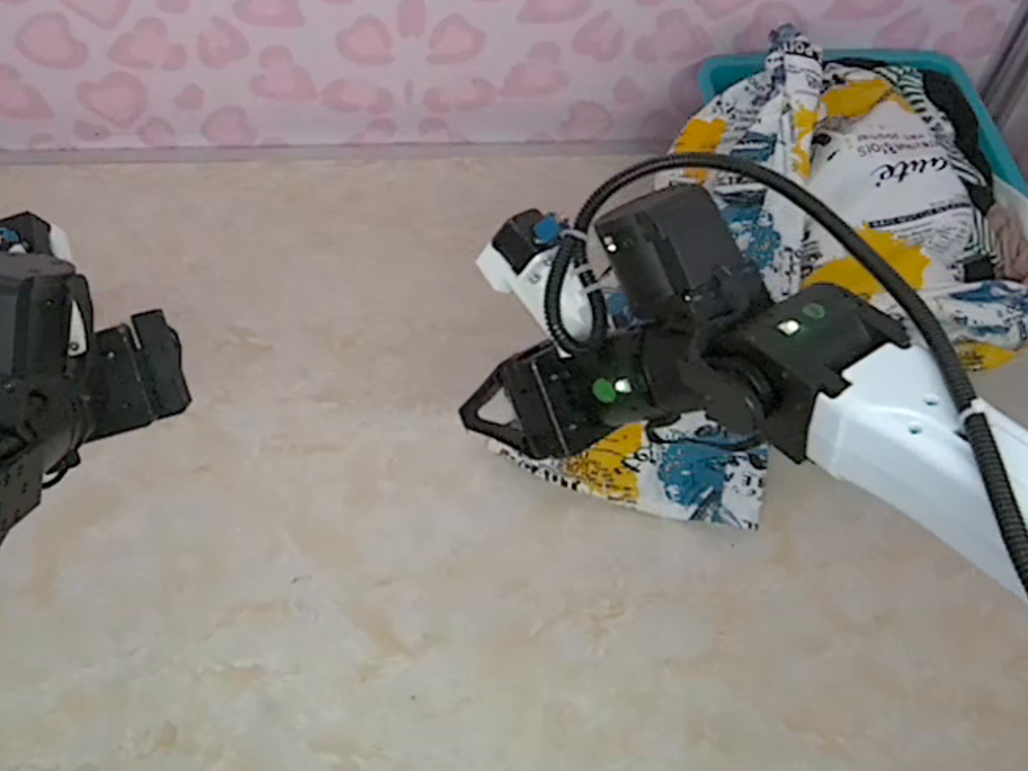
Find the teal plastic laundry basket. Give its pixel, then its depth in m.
(715, 77), 1.156 m
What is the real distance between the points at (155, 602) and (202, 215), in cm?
41.4
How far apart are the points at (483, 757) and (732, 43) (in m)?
0.714
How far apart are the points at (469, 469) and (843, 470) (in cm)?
47.6
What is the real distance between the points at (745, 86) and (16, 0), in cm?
68.2
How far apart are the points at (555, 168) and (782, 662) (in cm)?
53.4
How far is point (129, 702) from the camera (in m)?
0.872
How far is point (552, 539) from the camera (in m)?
0.956
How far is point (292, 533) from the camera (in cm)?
95.9
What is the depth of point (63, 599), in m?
0.929
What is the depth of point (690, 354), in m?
0.609
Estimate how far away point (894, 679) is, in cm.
88.2
